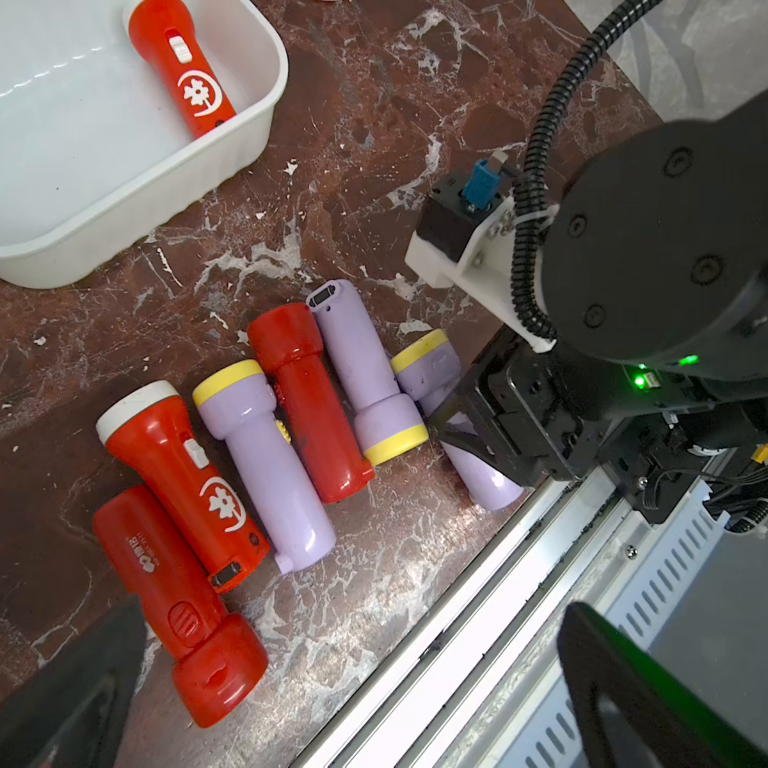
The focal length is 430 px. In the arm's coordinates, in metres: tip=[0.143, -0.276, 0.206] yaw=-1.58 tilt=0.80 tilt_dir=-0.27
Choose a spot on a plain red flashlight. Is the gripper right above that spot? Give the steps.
Plain red flashlight: pixel (311, 399)
Going straight down, the gripper lands at: (275, 560)
Error right in the picture ≈ 0.018 m
Error up in the picture ≈ 0.090 m
Picture right, in the arm's axes = (cos(yaw), sin(yaw)) = (cos(-1.58), sin(-1.58)) = (-0.009, -1.000)
Picture up, in the arm's axes = (-sin(yaw), cos(yaw)) = (1.000, -0.009)
Move = error right × picture right + error up × picture up = 0.018 × (-0.009, -1.000) + 0.090 × (1.000, -0.009) = (0.090, -0.019) m
Goal = tip + move = (0.143, -0.276) + (0.090, -0.019) = (0.233, -0.295) m
Distance to move = √(0.090² + (-0.019)²) = 0.092 m
Lined up (within 0.02 m)? 0.092 ≥ 0.02, so no
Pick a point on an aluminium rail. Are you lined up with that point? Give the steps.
Aluminium rail: pixel (469, 598)
Going straight down, the gripper lands at: (275, 560)
Error right in the picture ≈ 0.139 m
Error up in the picture ≈ -0.029 m
Picture right, in the arm's axes = (cos(yaw), sin(yaw)) = (cos(-1.58), sin(-1.58)) = (-0.009, -1.000)
Picture up, in the arm's axes = (-sin(yaw), cos(yaw)) = (1.000, -0.009)
Move = error right × picture right + error up × picture up = 0.139 × (-0.009, -1.000) + (-0.029) × (1.000, -0.009) = (-0.030, -0.139) m
Goal = tip + move = (0.143, -0.276) + (-0.030, -0.139) = (0.113, -0.415) m
Distance to move = √((-0.030)² + (-0.139)²) = 0.142 m
Lined up (within 0.02 m)? 0.142 ≥ 0.02, so no
